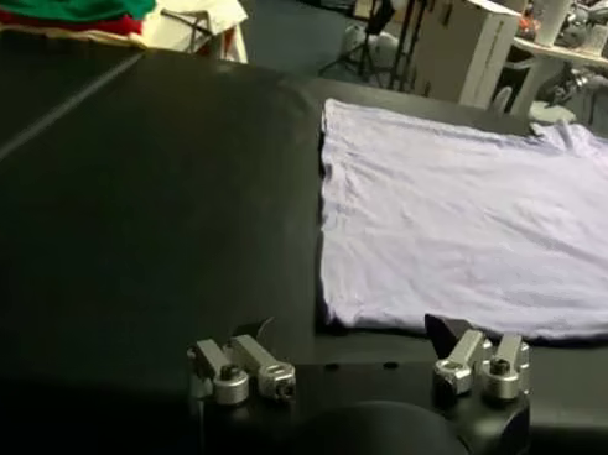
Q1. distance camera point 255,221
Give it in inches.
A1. 13.6

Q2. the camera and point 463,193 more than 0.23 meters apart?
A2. Yes.

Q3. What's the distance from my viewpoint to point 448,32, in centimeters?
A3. 151.0

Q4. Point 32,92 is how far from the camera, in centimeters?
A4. 48.0

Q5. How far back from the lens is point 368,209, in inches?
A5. 14.8

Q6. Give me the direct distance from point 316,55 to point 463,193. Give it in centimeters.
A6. 370.1

